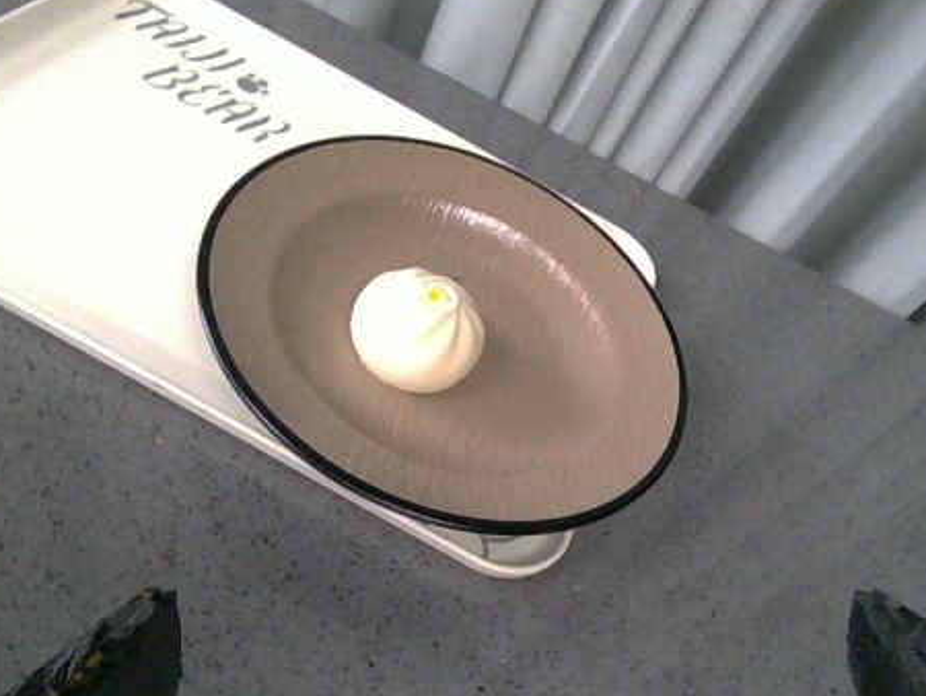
### The white bun is how far from the camera in millimeters? Answer in JSON.
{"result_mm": 334}

### Operator check: the white bun left or right of TCP? Answer in JSON.
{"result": "left"}

### What distance is the cream tray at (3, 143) from the camera at in millimeters? Answer in JSON.
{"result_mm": 398}

### How much does the wrist need to advance for the fingertips to be even with the black-rimmed plate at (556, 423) in millimeters? Answer in JSON.
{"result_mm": 241}

### how far left or right do the fingers have to go to be in line with the cream tray
Report lengths in millimeters. Answer in JSON. Positive means right.
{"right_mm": -220}

### If the gripper were to line up with the black-rimmed plate, would it shift left or right? Answer in JSON.
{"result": "right"}

